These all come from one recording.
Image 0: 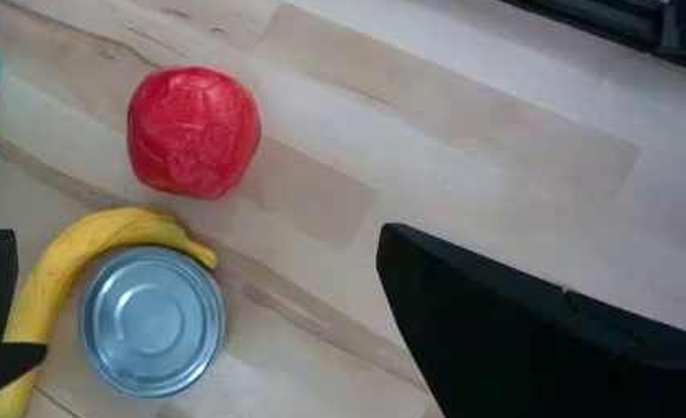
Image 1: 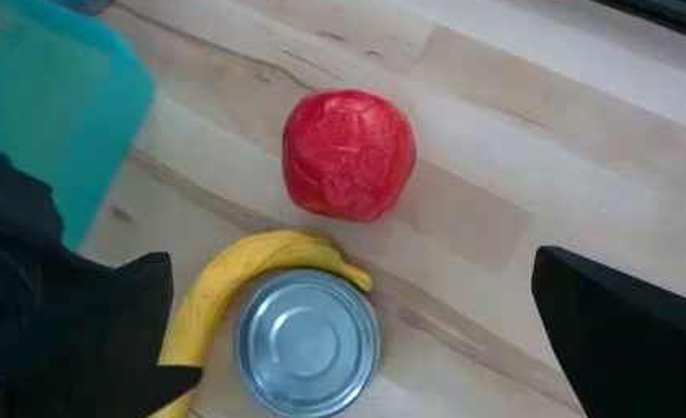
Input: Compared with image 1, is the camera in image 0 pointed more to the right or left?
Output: Right
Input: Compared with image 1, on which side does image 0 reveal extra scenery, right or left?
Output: Right
